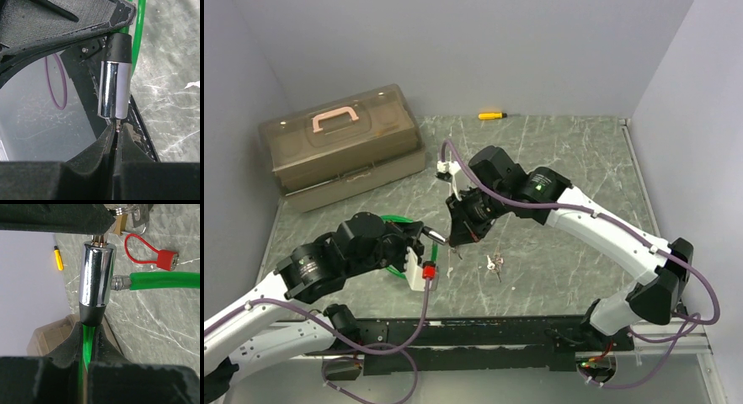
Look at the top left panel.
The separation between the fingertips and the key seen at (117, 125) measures 1.4 cm.
